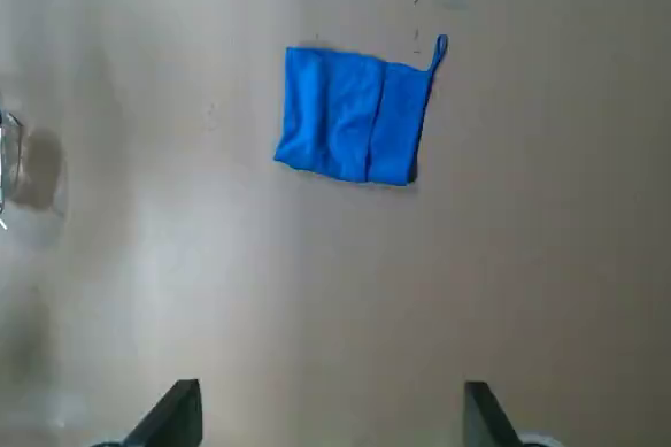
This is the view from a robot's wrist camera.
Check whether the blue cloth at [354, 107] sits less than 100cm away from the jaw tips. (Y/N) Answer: Y
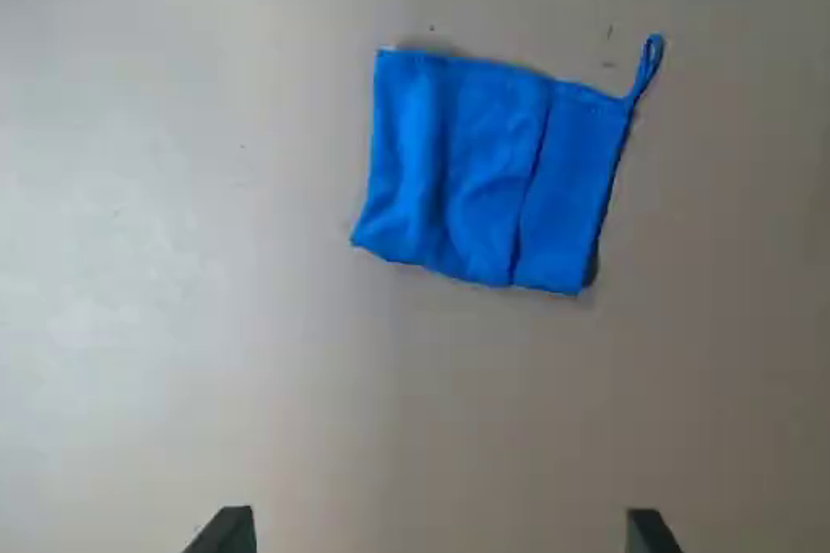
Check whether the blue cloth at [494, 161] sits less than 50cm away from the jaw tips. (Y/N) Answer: Y
